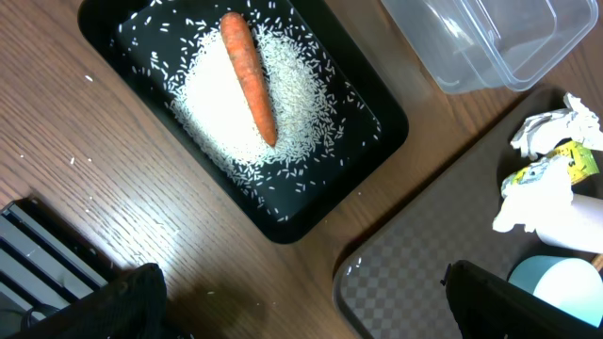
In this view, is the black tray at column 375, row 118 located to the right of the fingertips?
yes
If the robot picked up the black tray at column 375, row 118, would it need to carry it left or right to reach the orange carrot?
left
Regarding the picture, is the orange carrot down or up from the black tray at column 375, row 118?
up
